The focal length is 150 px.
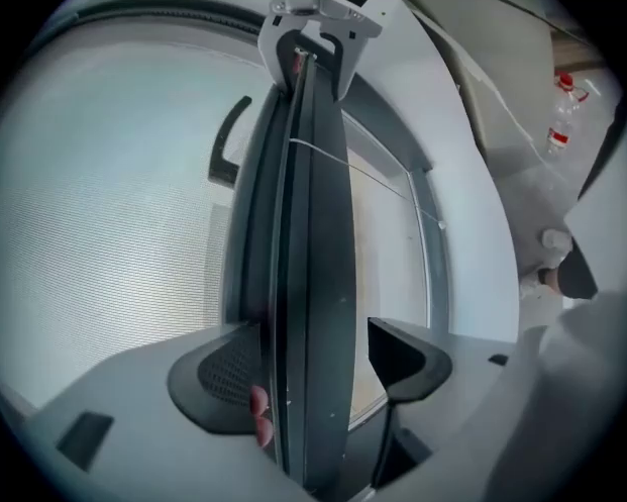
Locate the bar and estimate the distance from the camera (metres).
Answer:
[314, 246], 0.135 metres

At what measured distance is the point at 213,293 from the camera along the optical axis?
0.464 feet

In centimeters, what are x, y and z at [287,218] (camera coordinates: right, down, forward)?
(-2.1, -2.6, 12.0)

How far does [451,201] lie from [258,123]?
0.793 metres

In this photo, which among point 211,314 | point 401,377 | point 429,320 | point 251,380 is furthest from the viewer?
point 429,320

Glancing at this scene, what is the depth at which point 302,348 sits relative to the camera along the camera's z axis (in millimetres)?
105

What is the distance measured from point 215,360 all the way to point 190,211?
5.99 inches

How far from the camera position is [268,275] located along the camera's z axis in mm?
119

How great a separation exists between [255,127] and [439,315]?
76.6cm

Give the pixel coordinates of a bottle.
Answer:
(561,126)

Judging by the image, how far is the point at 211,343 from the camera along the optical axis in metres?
0.067

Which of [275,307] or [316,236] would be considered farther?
[316,236]

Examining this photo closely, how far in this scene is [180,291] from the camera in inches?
4.82

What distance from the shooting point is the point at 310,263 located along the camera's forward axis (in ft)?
0.422

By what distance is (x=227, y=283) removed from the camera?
0.354 ft

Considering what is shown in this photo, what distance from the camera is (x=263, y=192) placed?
5.03 inches

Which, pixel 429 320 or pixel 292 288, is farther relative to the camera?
pixel 429 320

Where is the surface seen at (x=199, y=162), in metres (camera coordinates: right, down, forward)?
(-0.142, -0.111, 0.147)

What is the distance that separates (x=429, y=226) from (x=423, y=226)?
0.027 meters
